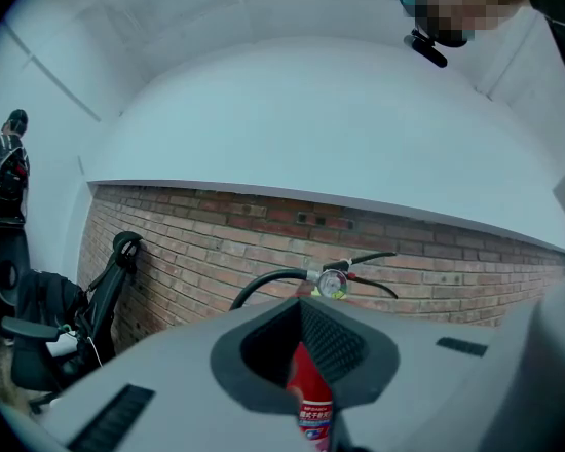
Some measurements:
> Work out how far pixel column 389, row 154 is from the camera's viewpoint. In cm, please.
Its depth is about 46.2cm.
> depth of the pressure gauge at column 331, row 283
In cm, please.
Estimated at 17.9cm.
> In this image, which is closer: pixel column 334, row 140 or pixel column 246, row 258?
Pixel column 334, row 140 is closest.
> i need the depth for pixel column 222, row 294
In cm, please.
I'd say 60.2cm.
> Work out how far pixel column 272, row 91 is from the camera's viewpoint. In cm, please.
The camera is 66.0cm from pixel column 272, row 91.
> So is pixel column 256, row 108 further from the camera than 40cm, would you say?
Yes
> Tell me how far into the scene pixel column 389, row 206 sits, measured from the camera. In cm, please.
Estimated at 45.1cm.
